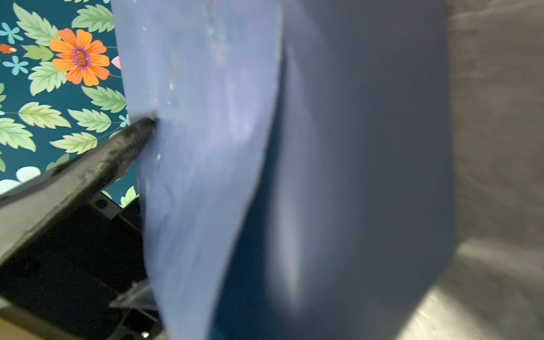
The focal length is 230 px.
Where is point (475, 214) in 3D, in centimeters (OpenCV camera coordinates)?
(7.3, 1.5, 7.2)

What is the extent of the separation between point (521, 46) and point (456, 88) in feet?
0.063

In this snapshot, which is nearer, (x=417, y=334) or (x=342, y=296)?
(x=342, y=296)

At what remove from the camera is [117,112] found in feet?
2.008

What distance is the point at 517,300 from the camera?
2.62 inches

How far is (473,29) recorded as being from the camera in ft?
0.211

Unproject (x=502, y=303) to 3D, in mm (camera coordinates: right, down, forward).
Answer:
(81, 45, 70)

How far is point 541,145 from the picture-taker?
56 millimetres

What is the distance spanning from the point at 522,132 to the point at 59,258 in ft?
0.628

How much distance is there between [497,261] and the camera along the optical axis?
7.0 cm

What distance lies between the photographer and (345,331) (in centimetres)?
6.4

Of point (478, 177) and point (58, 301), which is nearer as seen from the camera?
point (478, 177)

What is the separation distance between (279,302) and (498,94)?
3.53 inches

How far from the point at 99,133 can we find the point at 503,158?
720 mm

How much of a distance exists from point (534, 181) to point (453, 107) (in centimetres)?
3.2

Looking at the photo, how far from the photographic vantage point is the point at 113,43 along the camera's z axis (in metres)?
0.580

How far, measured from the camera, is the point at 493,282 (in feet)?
0.234

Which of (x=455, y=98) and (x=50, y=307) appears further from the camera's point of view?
(x=50, y=307)

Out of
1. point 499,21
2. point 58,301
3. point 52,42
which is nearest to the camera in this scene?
point 499,21

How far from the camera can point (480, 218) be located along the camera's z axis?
7.1cm

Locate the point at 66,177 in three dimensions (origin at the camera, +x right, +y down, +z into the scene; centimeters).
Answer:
(-7.2, 0.2, 9.4)

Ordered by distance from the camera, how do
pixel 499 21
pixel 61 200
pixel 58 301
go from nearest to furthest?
pixel 499 21, pixel 61 200, pixel 58 301

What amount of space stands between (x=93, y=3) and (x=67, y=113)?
0.229m
